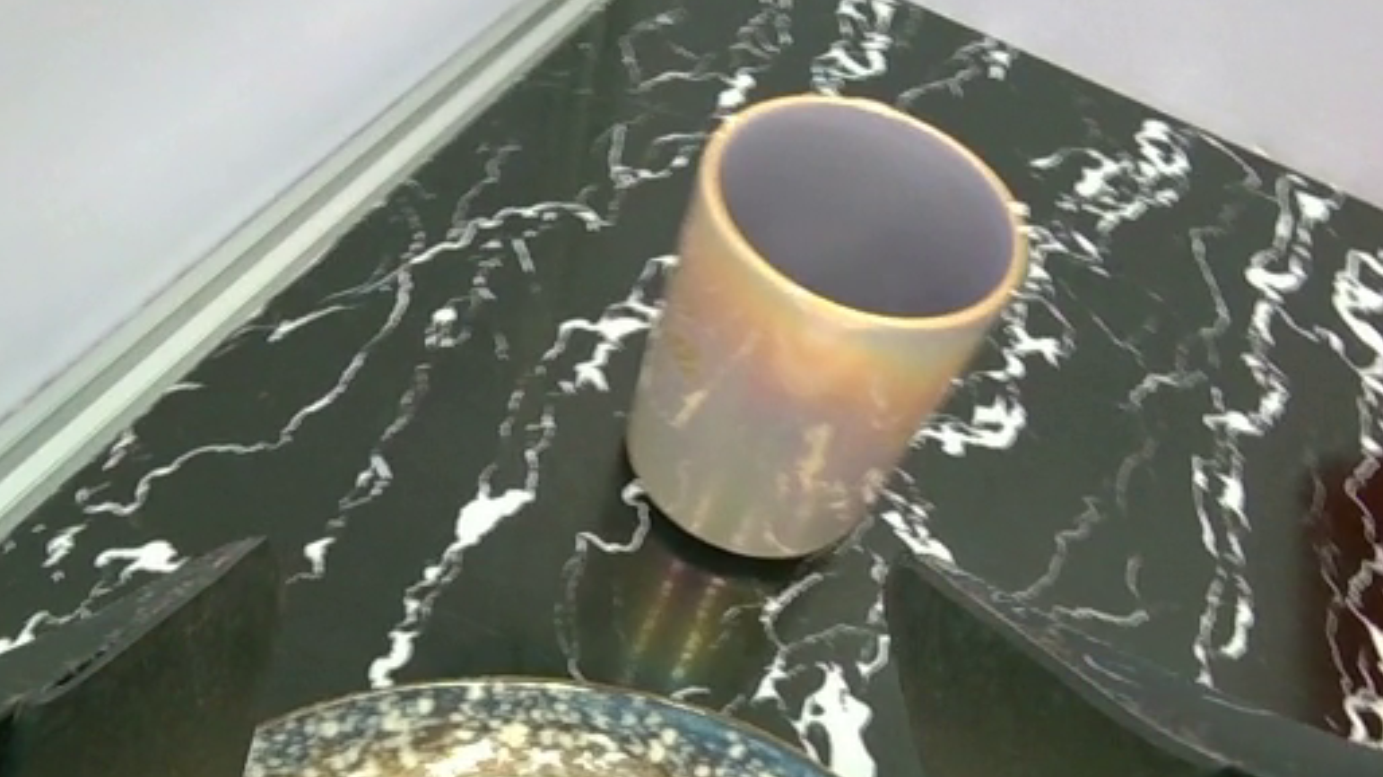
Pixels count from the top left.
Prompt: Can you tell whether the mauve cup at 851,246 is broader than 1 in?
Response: yes

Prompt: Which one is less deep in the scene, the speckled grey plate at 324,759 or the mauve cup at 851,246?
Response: speckled grey plate

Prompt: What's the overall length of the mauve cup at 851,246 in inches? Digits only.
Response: 5.4

